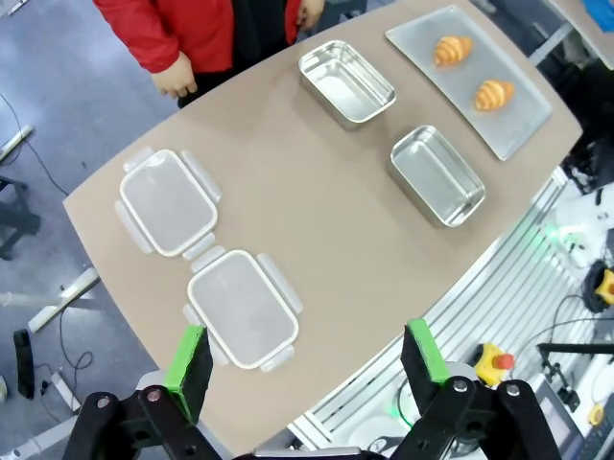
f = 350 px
(1) please estimate depth for the spot at pixel (384, 243)
a. 0.626 metres
b. 0.374 metres
Solution: a. 0.626 metres
(2) Which of these is closer to the viewer: the spot at pixel (384, 342) or the spot at pixel (77, 87)?
a. the spot at pixel (77, 87)
b. the spot at pixel (384, 342)
Solution: b. the spot at pixel (384, 342)
(3) What's the straight distance from the spot at pixel (384, 342) over to the spot at pixel (108, 218)?
a. 0.557 metres
b. 0.255 metres
Solution: a. 0.557 metres
(4) How far does the spot at pixel (389, 305) lie from the point of view of this shot?
a. 0.605 metres
b. 1.030 metres
c. 0.209 metres
d. 0.356 metres
Solution: a. 0.605 metres
